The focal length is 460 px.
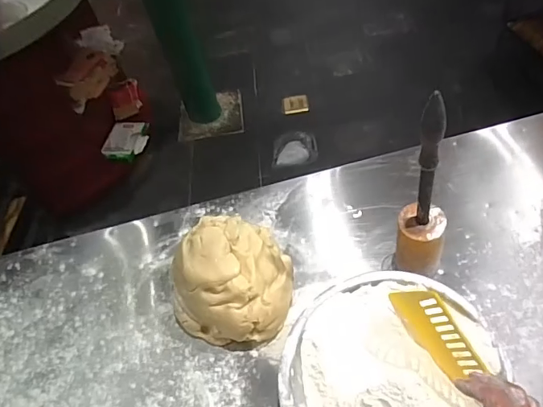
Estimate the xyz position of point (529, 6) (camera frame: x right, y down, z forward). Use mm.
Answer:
(1168, -891, 1944)

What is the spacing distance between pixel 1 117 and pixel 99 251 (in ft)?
3.017

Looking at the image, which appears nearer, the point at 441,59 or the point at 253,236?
the point at 253,236

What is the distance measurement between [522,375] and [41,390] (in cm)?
69.5

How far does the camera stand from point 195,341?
2.365 ft

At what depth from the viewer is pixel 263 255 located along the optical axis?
2.256 feet

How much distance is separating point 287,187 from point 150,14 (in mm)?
1281

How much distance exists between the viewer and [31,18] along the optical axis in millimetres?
1499

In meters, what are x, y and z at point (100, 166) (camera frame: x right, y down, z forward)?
(-0.682, -0.149, 1.938)

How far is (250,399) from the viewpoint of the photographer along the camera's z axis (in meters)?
0.656

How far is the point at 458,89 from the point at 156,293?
81.83 inches

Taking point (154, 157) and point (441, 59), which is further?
point (441, 59)

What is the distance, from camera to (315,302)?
0.641 meters

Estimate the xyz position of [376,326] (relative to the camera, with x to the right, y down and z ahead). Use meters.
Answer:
(0.145, 0.168, 0.617)

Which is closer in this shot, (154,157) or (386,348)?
(386,348)

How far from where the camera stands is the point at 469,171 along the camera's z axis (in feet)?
2.845

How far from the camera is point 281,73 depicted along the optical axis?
245.4 cm

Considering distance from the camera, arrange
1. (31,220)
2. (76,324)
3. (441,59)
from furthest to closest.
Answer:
(441,59)
(31,220)
(76,324)

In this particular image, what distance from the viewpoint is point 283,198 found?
874 millimetres

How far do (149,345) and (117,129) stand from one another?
1582 mm

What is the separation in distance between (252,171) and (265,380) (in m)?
1.415

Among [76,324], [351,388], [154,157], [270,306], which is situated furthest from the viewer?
[154,157]

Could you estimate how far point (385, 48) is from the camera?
2.418 m
